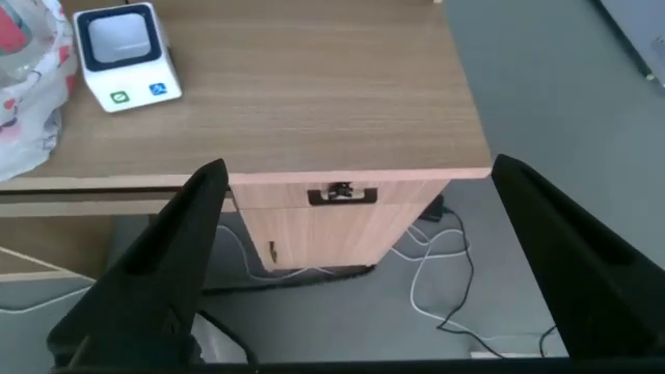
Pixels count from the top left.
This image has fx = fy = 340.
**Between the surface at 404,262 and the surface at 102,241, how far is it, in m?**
about 0.321 metres

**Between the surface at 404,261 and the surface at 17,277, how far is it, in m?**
about 0.387 metres

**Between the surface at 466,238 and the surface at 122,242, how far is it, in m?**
about 0.376 metres

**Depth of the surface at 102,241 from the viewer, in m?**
about 0.362 metres

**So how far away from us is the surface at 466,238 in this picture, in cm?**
about 35.2 centimetres

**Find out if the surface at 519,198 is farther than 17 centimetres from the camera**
no

